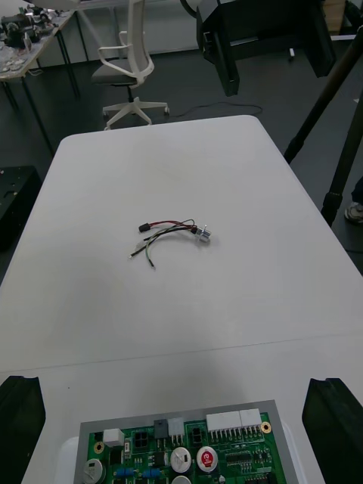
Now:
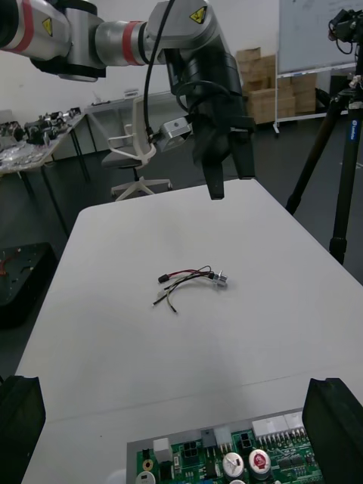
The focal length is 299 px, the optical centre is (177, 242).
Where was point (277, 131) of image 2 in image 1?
[292, 54]
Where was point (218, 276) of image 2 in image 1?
[202, 231]
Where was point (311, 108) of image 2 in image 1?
[336, 27]
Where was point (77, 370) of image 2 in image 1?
[49, 320]
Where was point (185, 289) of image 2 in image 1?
[166, 241]
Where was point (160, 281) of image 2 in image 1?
[141, 230]
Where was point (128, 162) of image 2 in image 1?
[121, 80]
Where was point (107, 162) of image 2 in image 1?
[98, 77]
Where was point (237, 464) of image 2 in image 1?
[185, 460]
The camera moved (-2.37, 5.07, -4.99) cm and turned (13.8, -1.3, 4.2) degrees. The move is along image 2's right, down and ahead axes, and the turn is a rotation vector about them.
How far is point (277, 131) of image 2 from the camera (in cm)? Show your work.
Same point in image 1: (292, 54)
Lens distortion: small
Without the rotation = (292, 54) rotated by (-13.8, 1.3, -4.2) degrees = (276, 135)
Shift in y = 135 - 131 = 4 px, too small to triangulate
Depth by eye ≈ 437.6 cm
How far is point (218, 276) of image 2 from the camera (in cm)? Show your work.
Same point in image 1: (202, 231)
Lens distortion: small
Without the rotation = (202, 231) rotated by (-13.8, 1.3, -4.2) degrees = (211, 302)
Shift in y = 302 - 276 = 26 px
Pixels from centre = 302 - 242 = 60 px
Depth = (focal length · move down - pixels from centre · move ahead) / shift = (299 · 5.07 - 60 · (-4.99)) / 26 = (1515.93 - (-299.4)) / 26 = 1815.33 / 26 = 69.8 cm
